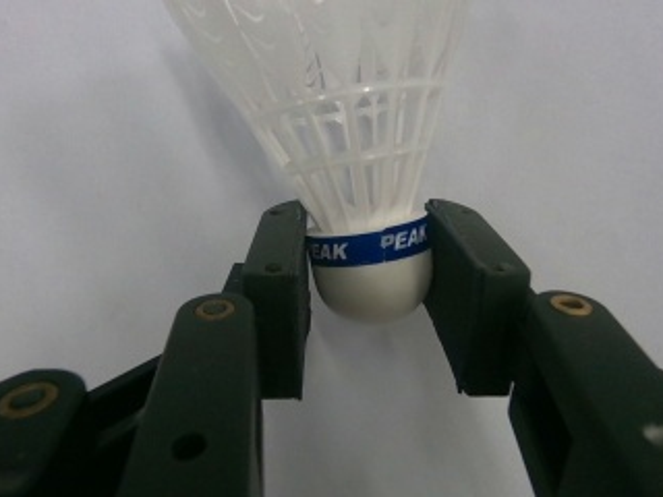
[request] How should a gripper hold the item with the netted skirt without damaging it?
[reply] Grip it gently by its firm rounded base and avoid squeezing the flexible skirt.
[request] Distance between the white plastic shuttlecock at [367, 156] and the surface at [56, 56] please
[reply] Roughly 3.7 inches
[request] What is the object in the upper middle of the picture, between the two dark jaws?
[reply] A white plastic shuttlecock
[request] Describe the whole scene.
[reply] A dark gripper reaches in from the bottom of the picture, with its two jaws on either side of a white badminton shuttlecock. The shuttlecock has a rounded base with a blue band, and its skirt points toward the top. The background is a plain, pale surface.
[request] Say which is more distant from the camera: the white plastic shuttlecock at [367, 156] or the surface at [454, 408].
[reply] The surface at [454, 408]
